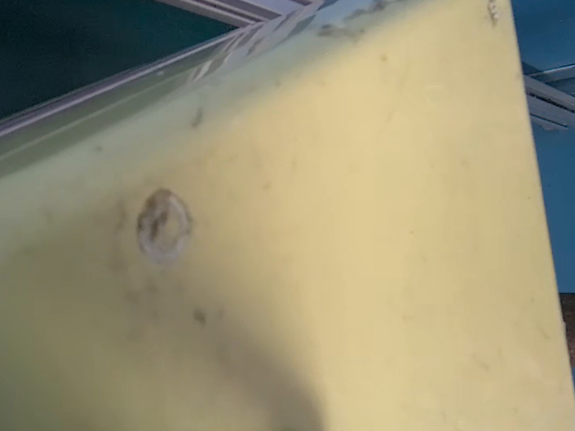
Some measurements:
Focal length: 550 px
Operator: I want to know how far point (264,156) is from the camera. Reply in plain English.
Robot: The distance from the camera to point (264,156) is 9.1cm.
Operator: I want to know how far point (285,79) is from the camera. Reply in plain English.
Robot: The distance from the camera to point (285,79) is 9.5cm.
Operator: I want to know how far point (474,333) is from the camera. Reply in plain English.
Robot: The distance from the camera to point (474,333) is 15.2cm.
